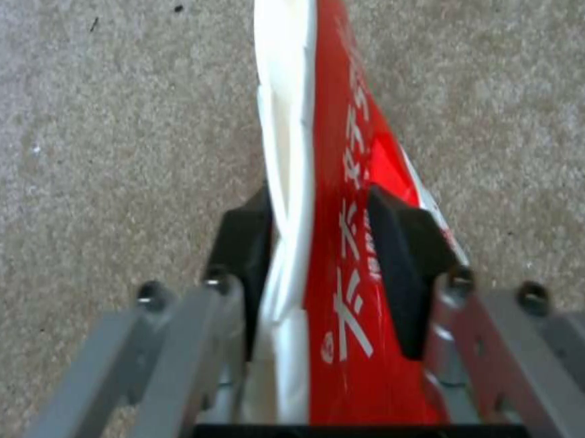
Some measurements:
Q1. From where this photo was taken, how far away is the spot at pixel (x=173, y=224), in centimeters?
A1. It's roughly 16.1 centimeters from the lens.

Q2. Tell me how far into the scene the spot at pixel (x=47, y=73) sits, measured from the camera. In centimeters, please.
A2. I'd estimate 19.6 centimeters.

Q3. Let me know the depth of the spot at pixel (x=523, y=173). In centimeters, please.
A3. It's roughly 14.7 centimeters from the lens.

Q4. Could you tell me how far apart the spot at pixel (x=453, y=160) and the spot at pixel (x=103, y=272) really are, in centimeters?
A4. roughly 17.2 centimeters

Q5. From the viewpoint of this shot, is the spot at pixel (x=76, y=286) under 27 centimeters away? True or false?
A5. true

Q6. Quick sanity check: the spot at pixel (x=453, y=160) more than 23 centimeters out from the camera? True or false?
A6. false

